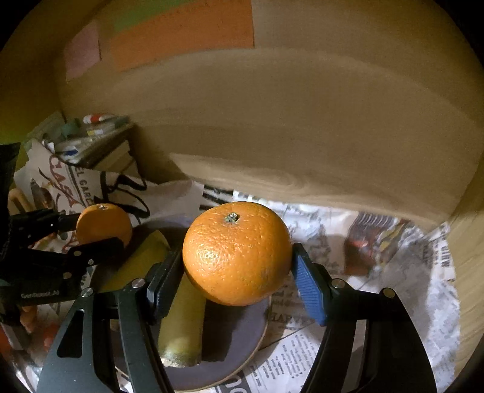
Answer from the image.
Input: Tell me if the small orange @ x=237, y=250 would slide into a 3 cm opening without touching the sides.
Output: no
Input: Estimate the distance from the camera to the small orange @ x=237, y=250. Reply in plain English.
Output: Its depth is about 8.3 cm.
